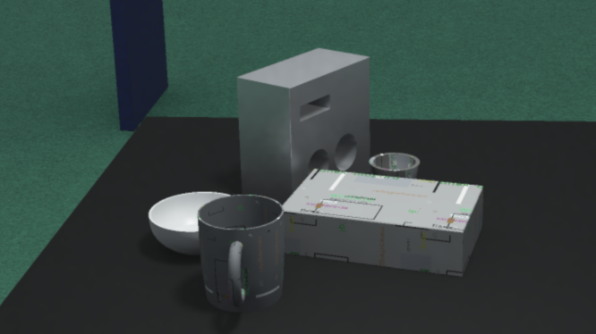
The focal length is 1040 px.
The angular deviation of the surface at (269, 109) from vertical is 0 deg.
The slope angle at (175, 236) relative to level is 85 deg.
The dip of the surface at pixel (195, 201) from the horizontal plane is 82 deg.
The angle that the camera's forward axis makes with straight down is 69 deg.
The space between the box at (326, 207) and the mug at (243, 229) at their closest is 0.05m.
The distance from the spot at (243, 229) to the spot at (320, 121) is 0.25m.
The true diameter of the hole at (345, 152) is 0.04m.
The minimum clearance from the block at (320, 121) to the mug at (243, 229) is 0.14m.
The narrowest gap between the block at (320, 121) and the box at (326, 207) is 0.01m.
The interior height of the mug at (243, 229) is 0.08m.
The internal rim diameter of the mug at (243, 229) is 0.07m.
